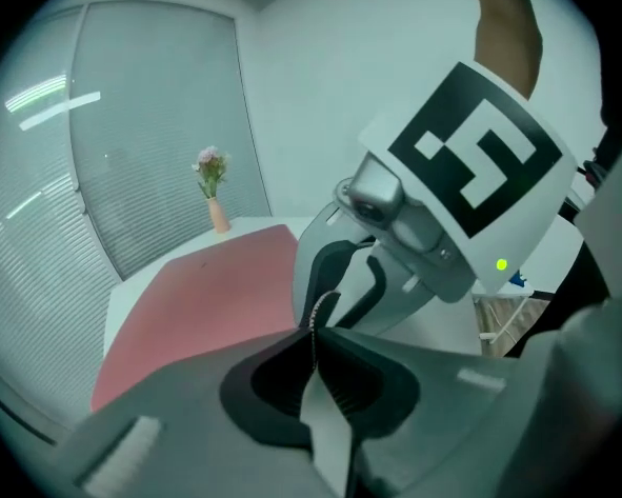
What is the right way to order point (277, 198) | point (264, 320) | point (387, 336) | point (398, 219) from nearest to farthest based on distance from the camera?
point (398, 219), point (387, 336), point (264, 320), point (277, 198)

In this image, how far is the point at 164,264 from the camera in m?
0.398

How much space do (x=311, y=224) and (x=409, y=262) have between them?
80 mm

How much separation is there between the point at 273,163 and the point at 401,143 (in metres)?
1.188

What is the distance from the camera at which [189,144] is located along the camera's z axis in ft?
2.248

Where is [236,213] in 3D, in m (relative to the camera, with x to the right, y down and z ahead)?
(-0.520, -0.249, 1.029)

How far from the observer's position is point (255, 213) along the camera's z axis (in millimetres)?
1158

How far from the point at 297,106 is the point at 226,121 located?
0.484 metres

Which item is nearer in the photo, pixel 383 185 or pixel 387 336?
pixel 383 185

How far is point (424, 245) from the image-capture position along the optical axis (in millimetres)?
83

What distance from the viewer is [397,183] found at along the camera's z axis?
0.074 m

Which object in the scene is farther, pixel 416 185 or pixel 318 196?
pixel 318 196

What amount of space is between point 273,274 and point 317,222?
0.174m

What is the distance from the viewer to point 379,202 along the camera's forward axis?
8.1cm

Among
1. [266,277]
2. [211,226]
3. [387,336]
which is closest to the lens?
[387,336]

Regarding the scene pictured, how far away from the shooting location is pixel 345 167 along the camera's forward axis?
884 millimetres

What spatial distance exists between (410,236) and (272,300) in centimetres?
19.2

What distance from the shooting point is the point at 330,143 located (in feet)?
2.766

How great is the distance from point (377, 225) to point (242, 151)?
4.034 feet

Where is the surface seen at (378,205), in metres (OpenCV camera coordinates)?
(0.038, -0.024, 0.083)

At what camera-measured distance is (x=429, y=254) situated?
0.280 feet

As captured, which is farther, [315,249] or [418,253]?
[315,249]

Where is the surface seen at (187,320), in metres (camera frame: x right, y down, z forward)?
(-0.189, 0.111, 0.196)
